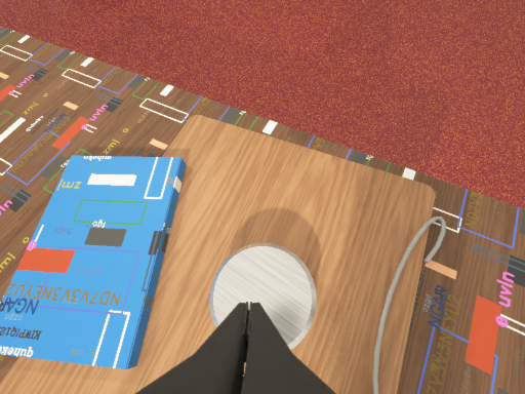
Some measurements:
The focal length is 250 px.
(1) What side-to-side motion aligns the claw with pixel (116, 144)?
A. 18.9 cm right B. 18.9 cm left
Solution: B
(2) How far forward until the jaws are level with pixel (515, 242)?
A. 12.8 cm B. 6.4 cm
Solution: A
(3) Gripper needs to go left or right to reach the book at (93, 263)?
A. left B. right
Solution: A
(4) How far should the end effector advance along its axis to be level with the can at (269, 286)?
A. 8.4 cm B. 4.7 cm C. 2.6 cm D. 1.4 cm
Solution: A
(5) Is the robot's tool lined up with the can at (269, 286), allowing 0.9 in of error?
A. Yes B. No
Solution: B
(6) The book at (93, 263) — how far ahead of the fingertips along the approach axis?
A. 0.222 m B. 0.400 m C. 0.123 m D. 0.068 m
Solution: C
